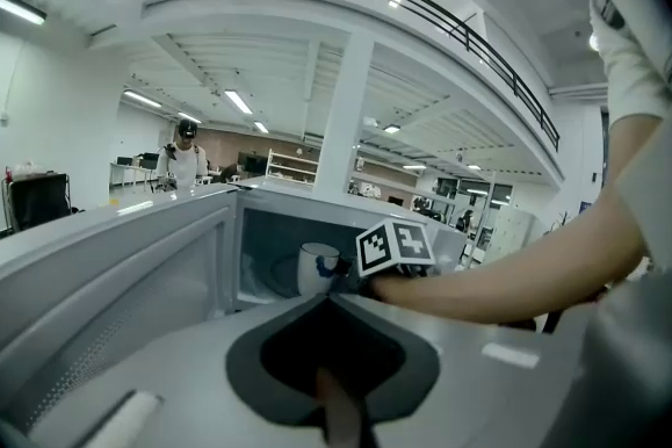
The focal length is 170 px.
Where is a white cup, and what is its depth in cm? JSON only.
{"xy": [318, 259], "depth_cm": 32.8}
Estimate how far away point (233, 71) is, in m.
2.226
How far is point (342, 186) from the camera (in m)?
1.335
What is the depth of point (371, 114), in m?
3.174
